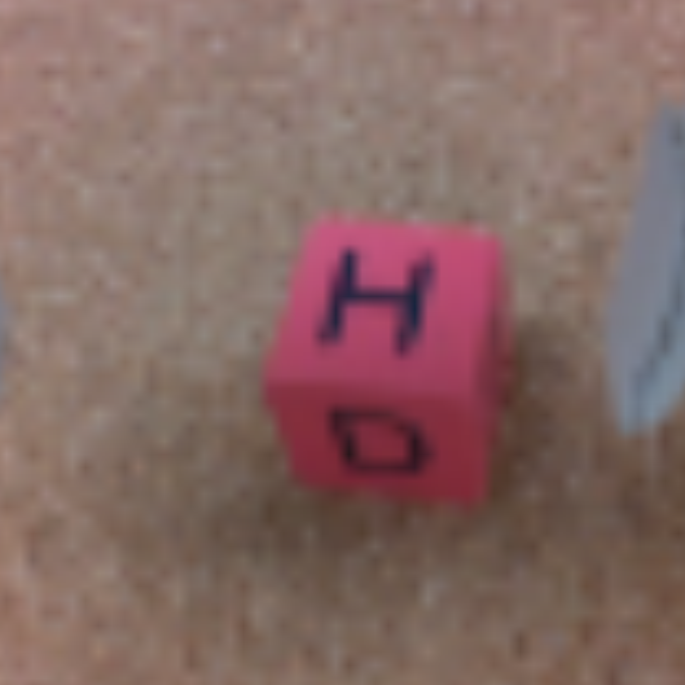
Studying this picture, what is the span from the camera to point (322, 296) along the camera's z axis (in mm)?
234

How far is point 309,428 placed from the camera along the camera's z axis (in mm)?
235

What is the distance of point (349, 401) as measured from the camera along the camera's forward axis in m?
0.227

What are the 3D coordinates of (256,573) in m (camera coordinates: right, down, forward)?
(-0.015, 0.041, 0.244)

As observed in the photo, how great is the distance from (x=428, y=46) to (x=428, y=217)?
0.052 meters

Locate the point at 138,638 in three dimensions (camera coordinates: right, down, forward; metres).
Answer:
(-0.035, 0.051, 0.240)

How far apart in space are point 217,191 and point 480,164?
0.058 metres

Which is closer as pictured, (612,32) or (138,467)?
(138,467)

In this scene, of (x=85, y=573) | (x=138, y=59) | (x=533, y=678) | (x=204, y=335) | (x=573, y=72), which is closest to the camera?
(x=533, y=678)

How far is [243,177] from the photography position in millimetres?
304

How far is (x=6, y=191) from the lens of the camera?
0.314 meters

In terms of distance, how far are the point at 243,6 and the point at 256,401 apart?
118 millimetres

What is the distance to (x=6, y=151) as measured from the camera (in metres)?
0.322

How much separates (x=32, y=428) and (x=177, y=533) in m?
0.041

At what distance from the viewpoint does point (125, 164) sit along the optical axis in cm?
31.3

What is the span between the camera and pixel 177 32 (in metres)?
0.337

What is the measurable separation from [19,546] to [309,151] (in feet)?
0.354

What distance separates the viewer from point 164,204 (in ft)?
0.994

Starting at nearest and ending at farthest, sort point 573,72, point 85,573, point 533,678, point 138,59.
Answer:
point 533,678, point 85,573, point 573,72, point 138,59

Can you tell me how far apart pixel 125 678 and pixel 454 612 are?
57 millimetres

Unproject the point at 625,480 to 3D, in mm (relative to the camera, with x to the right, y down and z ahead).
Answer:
(50, 24, 244)

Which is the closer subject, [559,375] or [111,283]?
[559,375]
